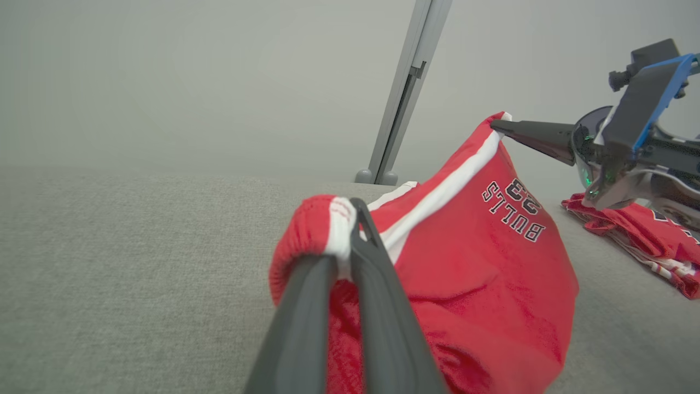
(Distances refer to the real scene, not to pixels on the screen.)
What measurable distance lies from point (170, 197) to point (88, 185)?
8.2cm

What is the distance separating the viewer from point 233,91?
1.689ft

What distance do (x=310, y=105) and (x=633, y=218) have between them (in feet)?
1.804

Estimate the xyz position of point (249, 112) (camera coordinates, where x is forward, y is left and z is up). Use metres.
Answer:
(0.542, 0.202, 0.157)

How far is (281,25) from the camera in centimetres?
46.9

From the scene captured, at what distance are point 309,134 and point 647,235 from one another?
568 mm

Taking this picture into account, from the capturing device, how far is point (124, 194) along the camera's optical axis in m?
0.248

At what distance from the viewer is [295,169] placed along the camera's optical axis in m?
0.631

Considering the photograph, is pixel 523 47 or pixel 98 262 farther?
pixel 523 47

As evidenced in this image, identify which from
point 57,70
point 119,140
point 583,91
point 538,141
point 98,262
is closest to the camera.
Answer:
point 98,262

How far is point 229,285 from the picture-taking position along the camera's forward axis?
7.18 inches

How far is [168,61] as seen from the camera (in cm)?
46.7

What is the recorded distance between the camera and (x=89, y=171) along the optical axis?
0.900 feet

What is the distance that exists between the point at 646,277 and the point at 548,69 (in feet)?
1.671

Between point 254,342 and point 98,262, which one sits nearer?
point 254,342

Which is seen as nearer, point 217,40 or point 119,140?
point 217,40

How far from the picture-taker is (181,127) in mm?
534

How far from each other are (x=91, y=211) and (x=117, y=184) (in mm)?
49

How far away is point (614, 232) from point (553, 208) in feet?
0.262

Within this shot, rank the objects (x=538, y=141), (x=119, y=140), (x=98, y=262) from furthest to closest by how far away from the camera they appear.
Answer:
(x=119, y=140)
(x=538, y=141)
(x=98, y=262)

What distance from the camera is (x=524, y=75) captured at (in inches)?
23.81

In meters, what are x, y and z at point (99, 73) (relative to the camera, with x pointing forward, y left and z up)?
(0.456, 0.443, 0.207)

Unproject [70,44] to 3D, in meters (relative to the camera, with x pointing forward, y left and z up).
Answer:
(0.424, 0.470, 0.246)
